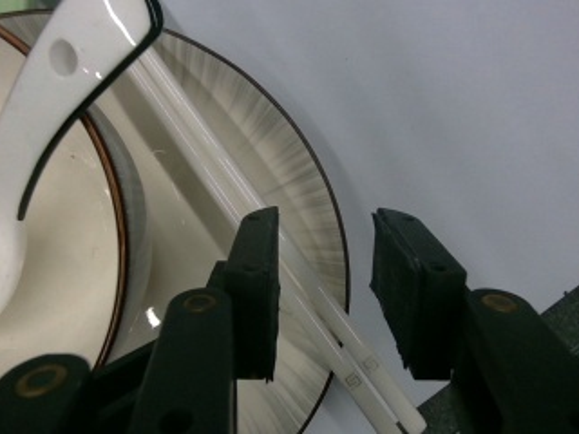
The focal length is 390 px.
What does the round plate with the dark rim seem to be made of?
It seems to be made of glazed ceramic.
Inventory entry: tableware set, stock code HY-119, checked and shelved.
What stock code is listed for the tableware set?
HY-119
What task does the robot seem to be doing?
Handling tableware, perhaps grasping chopsticks
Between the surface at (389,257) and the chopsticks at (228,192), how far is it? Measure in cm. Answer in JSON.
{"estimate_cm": 6.6}
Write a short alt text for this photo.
Robot gripper above chopsticks and dishes
